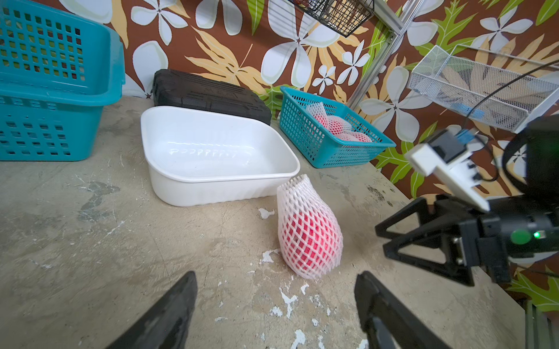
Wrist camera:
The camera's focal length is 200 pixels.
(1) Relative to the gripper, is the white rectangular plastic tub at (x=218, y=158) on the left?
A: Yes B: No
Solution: A
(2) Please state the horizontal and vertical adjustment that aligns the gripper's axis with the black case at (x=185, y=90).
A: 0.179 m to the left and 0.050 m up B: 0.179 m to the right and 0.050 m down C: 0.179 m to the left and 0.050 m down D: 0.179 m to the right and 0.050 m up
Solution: A
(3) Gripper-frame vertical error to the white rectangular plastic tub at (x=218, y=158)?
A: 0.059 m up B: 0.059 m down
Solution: B
